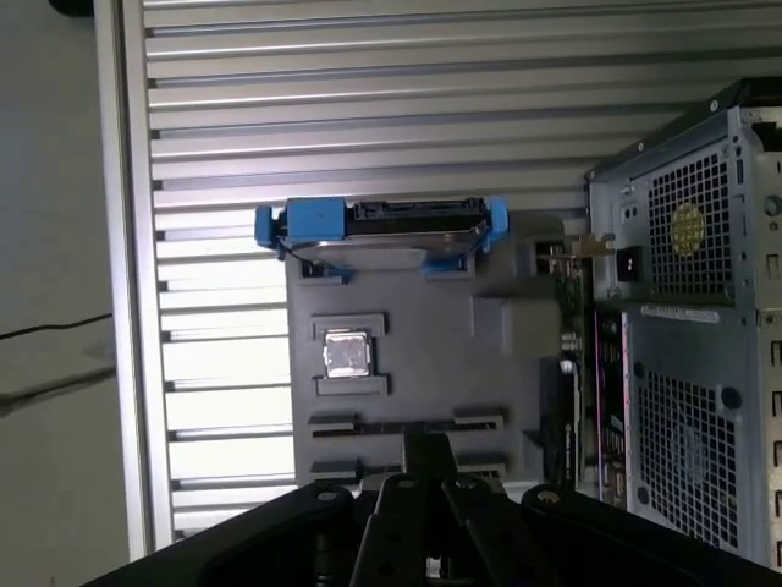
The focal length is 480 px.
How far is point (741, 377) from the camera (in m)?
0.220
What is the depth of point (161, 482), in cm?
37.9
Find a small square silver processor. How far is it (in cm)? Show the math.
Pixel: (346, 347)
Edges: (324, 354), (370, 354)
Size in the image = 370 - 324 = 46 px
Physical size ~ 3.4 cm
Depth = focal length * physical size / size in the image = 480 * 3.4 / 46 = 35.5 cm
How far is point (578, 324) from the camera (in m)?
0.299
